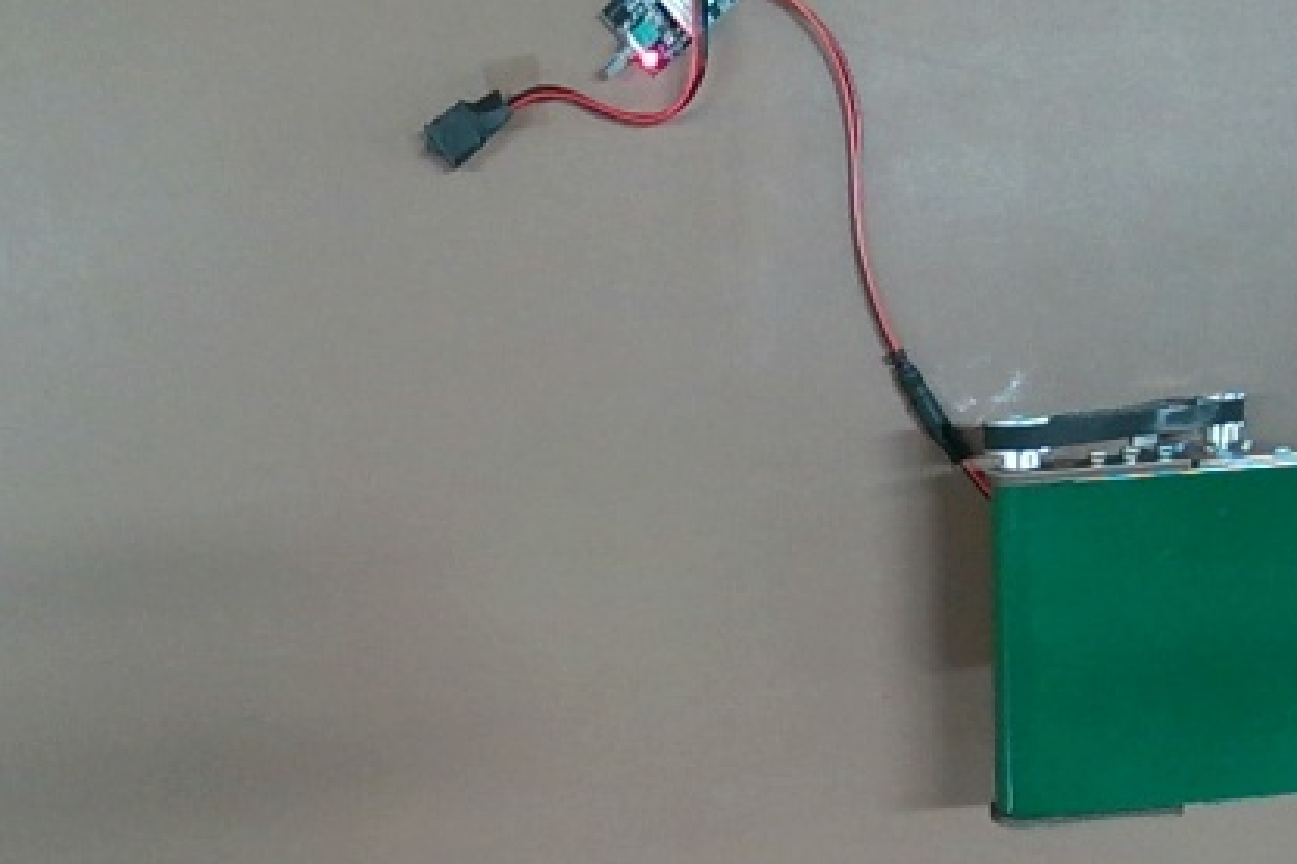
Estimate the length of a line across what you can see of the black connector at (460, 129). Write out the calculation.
Physical size ≈ 3.8 cm
Edge pixels: (434, 154), (498, 95)
Size in the image = √((498 - 434)² + (154 - 95)²) = 87 px
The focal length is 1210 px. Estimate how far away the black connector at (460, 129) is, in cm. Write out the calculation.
Distance from the camera = focal length × physical size / size in the image = 1210 × 3.8 / 87 = 52.9 cm
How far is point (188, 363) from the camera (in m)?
0.55
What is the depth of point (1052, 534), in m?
0.51
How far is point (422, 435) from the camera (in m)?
0.56
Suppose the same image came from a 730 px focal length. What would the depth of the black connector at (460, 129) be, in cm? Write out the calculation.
Distance from the camera = focal length × physical size / size in the image = 730 × 3.8 / 87 = 31.9 cm
